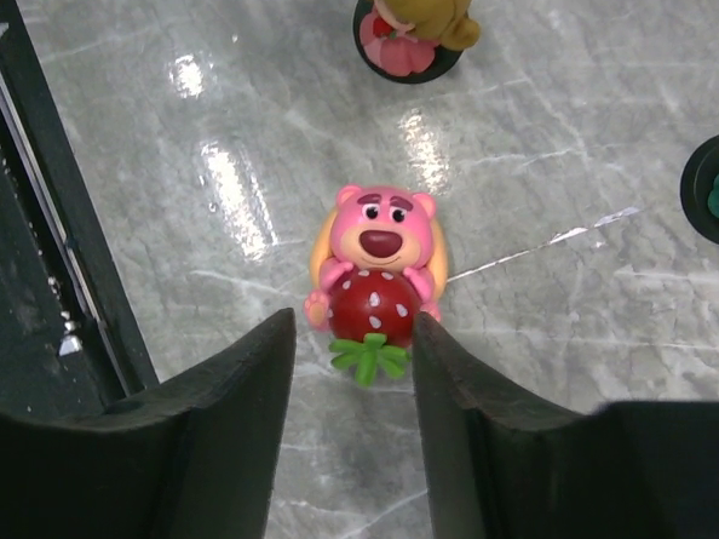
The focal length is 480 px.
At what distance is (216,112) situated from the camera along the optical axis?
19.7 centimetres

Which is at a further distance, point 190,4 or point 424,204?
point 190,4

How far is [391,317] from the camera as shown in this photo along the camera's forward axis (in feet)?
0.48

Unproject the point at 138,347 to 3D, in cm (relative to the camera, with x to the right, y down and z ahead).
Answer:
(-9.4, 3.3, 20.4)

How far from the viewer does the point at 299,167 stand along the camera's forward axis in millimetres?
197

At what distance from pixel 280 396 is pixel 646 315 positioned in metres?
0.16

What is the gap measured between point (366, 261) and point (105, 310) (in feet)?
0.40

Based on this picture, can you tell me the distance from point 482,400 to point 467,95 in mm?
149

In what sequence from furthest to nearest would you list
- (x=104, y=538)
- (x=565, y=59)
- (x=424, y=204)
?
(x=565, y=59), (x=424, y=204), (x=104, y=538)

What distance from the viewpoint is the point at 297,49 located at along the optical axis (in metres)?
0.20

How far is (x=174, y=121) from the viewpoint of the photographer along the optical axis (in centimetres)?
19.8

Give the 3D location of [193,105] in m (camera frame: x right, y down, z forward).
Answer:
(-0.069, -0.068, 0.198)

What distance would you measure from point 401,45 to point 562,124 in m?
0.07

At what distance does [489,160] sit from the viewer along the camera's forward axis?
0.637ft

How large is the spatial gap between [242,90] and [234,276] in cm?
7.8

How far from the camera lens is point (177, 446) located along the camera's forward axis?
63 millimetres

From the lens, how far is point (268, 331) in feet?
0.40

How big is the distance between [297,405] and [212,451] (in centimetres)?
12.8

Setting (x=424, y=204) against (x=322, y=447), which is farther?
(x=322, y=447)

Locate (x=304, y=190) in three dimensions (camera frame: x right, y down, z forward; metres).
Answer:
(-0.023, -0.033, 0.197)

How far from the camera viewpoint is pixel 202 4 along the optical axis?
0.642 ft

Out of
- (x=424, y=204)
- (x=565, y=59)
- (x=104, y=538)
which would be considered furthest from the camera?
(x=565, y=59)

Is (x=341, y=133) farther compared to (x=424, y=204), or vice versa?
(x=341, y=133)
